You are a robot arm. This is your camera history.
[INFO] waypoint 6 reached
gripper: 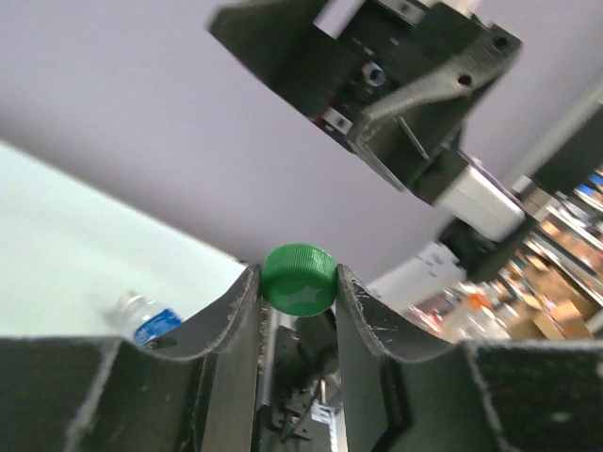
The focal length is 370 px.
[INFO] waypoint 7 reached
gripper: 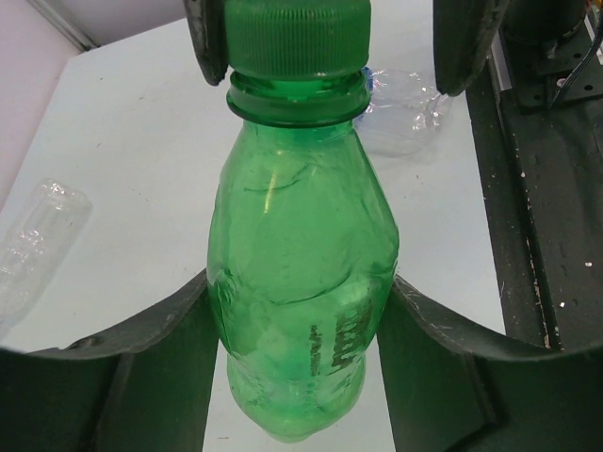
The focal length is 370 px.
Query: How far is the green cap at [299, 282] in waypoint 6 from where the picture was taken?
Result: 13.1 cm
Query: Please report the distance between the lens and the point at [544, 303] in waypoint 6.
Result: 292.3 cm
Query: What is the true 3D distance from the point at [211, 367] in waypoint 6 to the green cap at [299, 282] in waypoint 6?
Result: 6.7 cm
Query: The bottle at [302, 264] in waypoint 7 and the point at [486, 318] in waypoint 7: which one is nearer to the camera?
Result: the bottle at [302, 264] in waypoint 7
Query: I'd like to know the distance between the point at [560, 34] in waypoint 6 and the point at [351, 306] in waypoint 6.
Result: 79.2 cm
